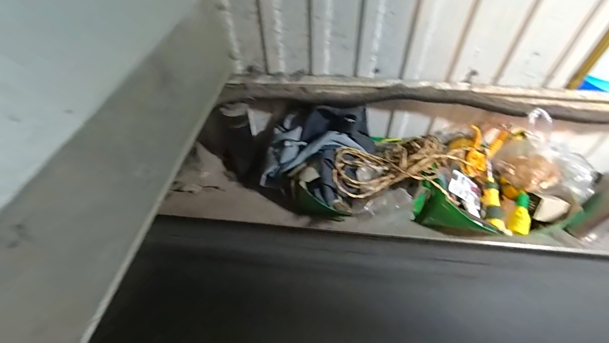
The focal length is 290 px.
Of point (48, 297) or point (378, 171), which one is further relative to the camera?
point (378, 171)

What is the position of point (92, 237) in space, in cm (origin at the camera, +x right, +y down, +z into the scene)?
(-17.6, 5.5, 24.4)

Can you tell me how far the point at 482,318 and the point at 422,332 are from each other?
0.130 m

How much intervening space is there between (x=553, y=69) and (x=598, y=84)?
0.357 feet

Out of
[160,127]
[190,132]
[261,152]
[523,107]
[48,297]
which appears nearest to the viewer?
[48,297]

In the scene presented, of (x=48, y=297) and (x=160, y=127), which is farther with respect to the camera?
(x=160, y=127)

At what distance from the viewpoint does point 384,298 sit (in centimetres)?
70.3

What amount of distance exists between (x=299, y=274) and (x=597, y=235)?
74.1cm

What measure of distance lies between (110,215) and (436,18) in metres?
0.617

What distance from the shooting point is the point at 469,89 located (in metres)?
0.641

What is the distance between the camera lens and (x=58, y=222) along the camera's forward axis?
0.660ft

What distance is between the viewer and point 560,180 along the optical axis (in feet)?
2.218

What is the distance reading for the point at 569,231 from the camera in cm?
74.1

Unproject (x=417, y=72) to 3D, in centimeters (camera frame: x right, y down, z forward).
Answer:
(25.2, -22.0, 65.6)

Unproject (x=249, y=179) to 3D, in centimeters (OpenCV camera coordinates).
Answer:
(-16.9, 2.5, 91.3)

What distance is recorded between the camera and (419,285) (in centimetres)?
69.8

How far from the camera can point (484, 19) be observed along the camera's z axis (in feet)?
1.834

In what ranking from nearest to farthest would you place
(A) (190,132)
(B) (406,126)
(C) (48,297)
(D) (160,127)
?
(C) (48,297) < (D) (160,127) < (A) (190,132) < (B) (406,126)

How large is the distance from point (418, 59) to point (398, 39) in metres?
0.064

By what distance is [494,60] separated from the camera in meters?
0.622

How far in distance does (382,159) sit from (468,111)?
23.2 centimetres

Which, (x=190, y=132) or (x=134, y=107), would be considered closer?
(x=134, y=107)

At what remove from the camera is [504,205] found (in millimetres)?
712
